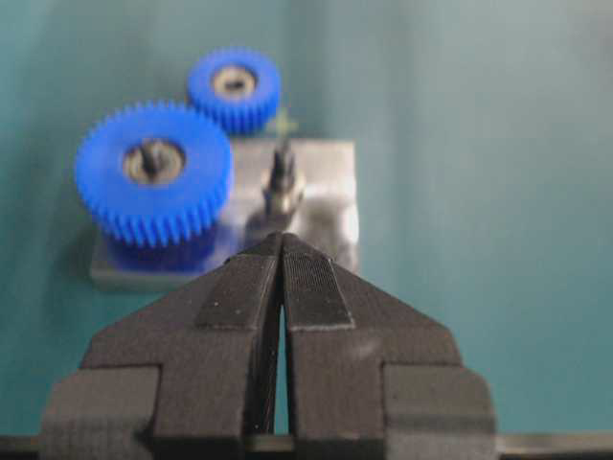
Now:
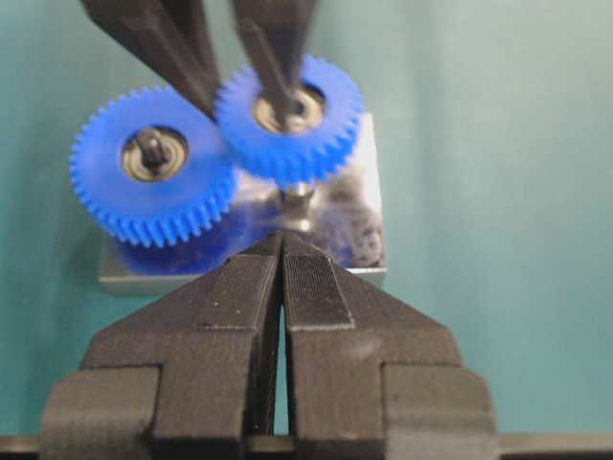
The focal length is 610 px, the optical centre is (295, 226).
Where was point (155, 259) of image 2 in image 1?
[146, 258]
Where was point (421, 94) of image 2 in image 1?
[399, 128]
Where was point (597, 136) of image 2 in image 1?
[555, 177]
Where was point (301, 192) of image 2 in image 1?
[285, 205]
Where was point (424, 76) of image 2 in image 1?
[403, 112]
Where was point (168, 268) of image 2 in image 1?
[156, 268]
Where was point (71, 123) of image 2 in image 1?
[71, 130]
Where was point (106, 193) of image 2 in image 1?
[107, 192]
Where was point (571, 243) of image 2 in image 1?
[527, 271]
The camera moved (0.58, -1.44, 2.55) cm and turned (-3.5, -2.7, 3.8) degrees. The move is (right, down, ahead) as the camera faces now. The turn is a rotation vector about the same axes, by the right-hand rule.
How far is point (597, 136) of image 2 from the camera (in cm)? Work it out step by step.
Same point in image 1: (555, 177)
Lens distortion: small
Without the rotation = (555, 177) rotated by (3.5, 2.7, -3.8) degrees = (587, 119)
Parallax in y = 119 - 136 = -17 px
Pixels from centre = 119 - 226 = -107 px
Depth = (focal length × move down - pixels from centre × move ahead) / parallax = (610 × (-1.44) - (-107) × 2.55) / (-17) = (-878.4 - (-272.85)) / (-17) = -605.55 / (-17) = 35.6 cm
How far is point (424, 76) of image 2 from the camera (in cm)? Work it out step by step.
Same point in image 1: (403, 112)
Lens distortion: small
Without the rotation = (403, 112) rotated by (3.5, 2.7, -3.8) degrees = (425, 64)
Parallax in y = 64 - 76 = -12 px
Pixels from centre = 64 - 226 = -162 px
Depth = (focal length × move down - pixels from centre × move ahead) / parallax = (610 × (-1.44) - (-162) × 2.55) / (-12) = (-878.4 - (-413.1)) / (-12) = -465.3 / (-12) = 38.8 cm
